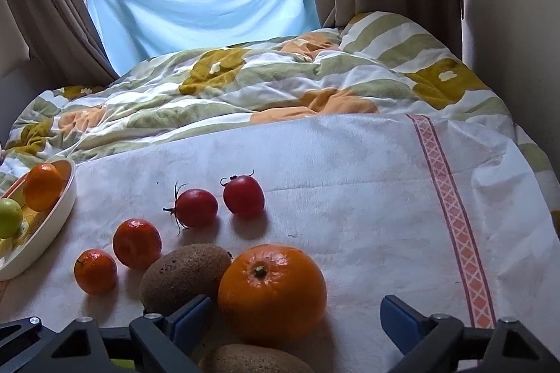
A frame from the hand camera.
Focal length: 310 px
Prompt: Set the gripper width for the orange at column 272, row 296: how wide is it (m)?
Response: I'd say 0.056 m.

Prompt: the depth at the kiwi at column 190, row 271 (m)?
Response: The depth is 0.171 m.

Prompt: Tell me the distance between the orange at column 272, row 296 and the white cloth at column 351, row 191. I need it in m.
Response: It comes to 0.123 m.

